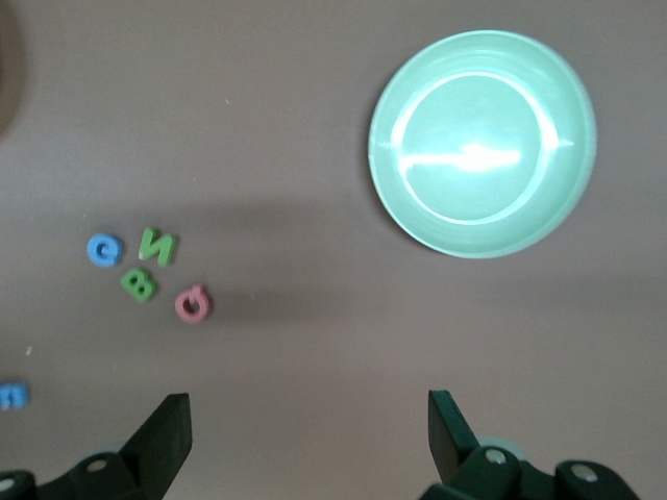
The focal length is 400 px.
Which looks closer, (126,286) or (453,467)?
(453,467)

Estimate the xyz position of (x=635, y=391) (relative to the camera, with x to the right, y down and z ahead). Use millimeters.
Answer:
(306, 143, 408)

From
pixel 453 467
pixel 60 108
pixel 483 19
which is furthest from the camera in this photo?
pixel 60 108

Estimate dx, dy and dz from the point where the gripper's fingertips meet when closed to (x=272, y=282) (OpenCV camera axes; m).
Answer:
(-0.053, -0.028, 0.243)

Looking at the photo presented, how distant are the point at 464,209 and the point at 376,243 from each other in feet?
0.29

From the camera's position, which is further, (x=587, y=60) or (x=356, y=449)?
(x=356, y=449)

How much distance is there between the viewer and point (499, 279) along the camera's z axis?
39.6 cm

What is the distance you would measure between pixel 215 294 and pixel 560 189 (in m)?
0.35

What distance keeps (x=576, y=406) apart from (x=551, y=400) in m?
0.03

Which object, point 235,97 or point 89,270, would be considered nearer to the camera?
point 235,97

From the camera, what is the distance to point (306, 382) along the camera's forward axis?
0.42 m

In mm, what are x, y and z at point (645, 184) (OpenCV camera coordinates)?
(293, -63, 378)

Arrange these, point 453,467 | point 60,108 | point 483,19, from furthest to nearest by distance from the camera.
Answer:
1. point 60,108
2. point 483,19
3. point 453,467

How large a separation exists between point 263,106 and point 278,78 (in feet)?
0.10

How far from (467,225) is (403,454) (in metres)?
0.25

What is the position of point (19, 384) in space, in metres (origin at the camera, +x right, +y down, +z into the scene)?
(-0.342, 0.144, 0.431)

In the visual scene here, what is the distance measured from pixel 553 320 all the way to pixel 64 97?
528 mm

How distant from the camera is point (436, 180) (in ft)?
1.24

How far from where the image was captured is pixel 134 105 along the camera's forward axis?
38.5cm

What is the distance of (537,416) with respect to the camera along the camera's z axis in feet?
1.36

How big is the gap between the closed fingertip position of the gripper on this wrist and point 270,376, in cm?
27.3

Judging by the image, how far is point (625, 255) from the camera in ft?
1.27

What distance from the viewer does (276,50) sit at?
373 mm

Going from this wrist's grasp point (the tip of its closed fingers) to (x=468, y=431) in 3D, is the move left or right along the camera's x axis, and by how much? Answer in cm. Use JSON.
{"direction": "right", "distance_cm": 4.9}

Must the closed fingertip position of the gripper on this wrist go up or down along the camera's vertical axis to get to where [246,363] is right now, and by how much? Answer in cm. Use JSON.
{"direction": "down", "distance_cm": 5.7}

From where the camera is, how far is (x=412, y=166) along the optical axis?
0.38 metres

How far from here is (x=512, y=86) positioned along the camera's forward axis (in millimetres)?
362
